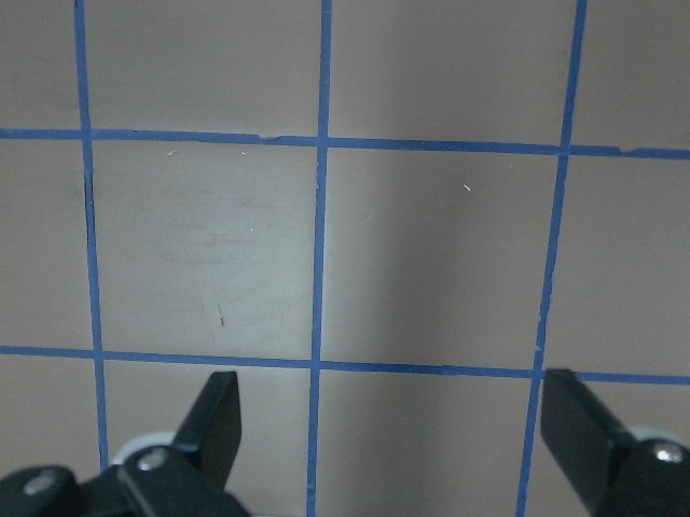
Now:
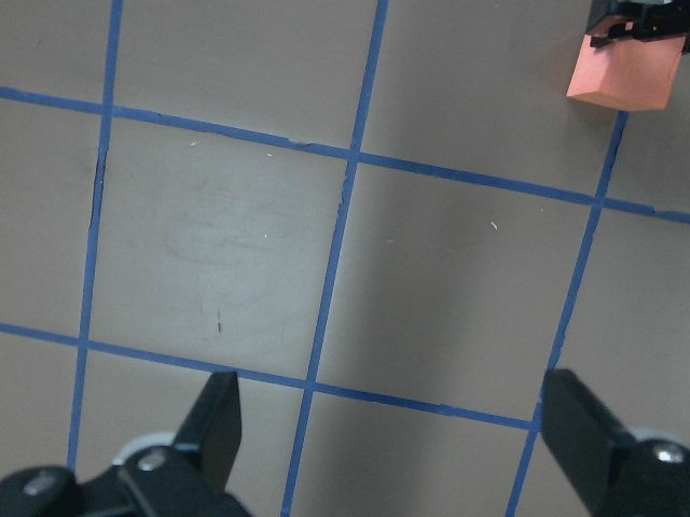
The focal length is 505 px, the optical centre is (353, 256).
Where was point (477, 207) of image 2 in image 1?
[447, 173]
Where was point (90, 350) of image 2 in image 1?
[105, 360]
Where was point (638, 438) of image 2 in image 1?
on the gripper
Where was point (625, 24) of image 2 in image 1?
moved
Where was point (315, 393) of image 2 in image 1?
[322, 371]
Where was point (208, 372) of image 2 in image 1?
[215, 367]
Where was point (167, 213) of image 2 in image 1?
[157, 222]
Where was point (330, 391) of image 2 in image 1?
[336, 367]
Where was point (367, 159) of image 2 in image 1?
[335, 143]
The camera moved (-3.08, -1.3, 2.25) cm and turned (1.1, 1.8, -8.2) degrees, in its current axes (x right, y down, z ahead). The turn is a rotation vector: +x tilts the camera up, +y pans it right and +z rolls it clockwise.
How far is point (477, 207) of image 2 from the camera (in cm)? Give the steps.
Match in image 1: (447, 173)
Lens distortion: small
Corrected for the turn = (447, 173) rotated by (-1.1, -1.8, 8.2) degrees = (441, 196)
Disparity in x = 441 - 477 = -36 px
Pixels from centre = 441 - 353 = 88 px
Depth = (focal length · move right - pixels from centre · move ahead) / disparity = (505 · (-3.08) - 88 · 2.25) / (-36) = (-1555.4 - 198) / (-36) = -1753.4 / (-36) = 48.7 cm
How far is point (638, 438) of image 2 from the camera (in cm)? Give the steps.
Match in image 1: it moves with the camera, so can't triangulate
Depth by eye ≈ 10.9 cm
